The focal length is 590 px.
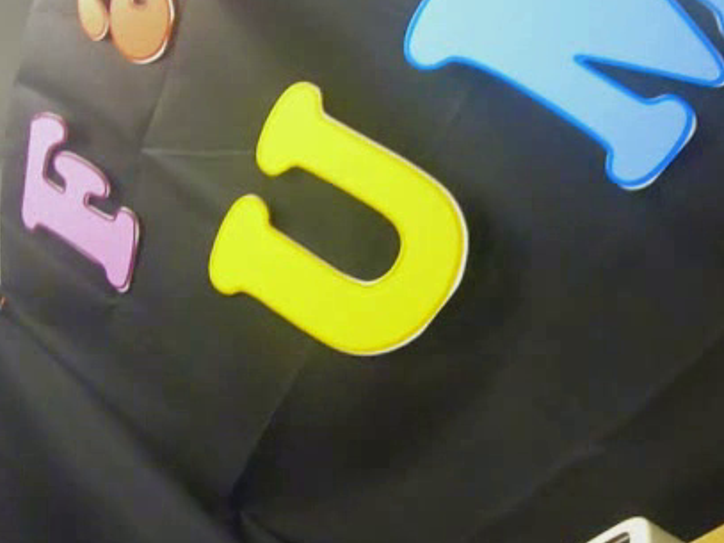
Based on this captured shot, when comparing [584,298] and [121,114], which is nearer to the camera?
[584,298]

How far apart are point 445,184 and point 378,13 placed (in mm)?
227

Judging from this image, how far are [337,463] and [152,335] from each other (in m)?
0.347

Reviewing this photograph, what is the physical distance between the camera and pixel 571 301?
0.571 m

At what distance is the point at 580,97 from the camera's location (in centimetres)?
49.9

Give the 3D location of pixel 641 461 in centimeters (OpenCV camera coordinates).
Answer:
(33.3, 23.7, 58.1)

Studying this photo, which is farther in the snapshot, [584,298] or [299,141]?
[299,141]

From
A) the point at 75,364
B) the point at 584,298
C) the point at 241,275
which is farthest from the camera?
the point at 75,364

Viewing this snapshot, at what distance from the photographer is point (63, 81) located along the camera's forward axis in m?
0.786

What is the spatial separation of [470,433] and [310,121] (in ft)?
1.526

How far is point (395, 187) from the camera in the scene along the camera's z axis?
2.029 feet

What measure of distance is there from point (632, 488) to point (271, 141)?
642 millimetres

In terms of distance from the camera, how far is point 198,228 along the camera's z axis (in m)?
0.742

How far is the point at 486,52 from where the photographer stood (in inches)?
20.62

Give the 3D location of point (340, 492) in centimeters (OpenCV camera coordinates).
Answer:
(-3.2, 36.3, 77.8)

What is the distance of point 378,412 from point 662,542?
1.326 feet

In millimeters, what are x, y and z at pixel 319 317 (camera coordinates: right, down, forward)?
(-53, 64, 708)

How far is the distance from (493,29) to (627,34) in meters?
0.128

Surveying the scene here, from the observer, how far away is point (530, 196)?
0.558 metres

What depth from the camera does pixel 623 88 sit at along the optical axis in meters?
0.475

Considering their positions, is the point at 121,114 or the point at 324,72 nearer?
the point at 324,72

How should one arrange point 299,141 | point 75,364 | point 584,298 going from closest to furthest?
point 584,298
point 299,141
point 75,364

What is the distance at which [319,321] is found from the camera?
2.330 ft
